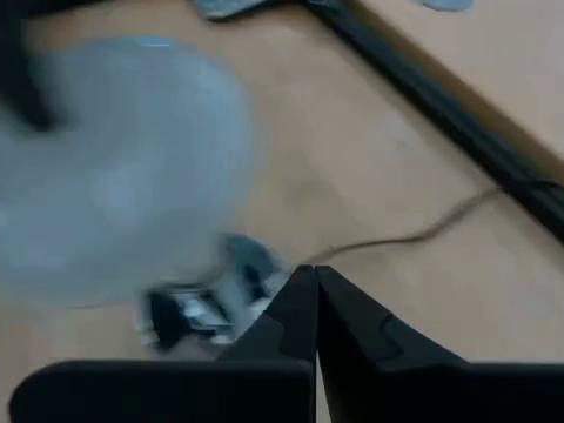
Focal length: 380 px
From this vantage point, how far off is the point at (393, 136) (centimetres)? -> Maybe 36 cm.
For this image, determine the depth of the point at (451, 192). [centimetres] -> Maybe 32 cm.
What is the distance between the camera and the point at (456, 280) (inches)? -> Looks like 11 in.
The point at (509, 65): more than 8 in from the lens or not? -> yes
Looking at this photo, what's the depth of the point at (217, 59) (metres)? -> The depth is 0.42 m.
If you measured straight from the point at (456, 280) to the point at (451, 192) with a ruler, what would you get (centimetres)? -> ~8 cm
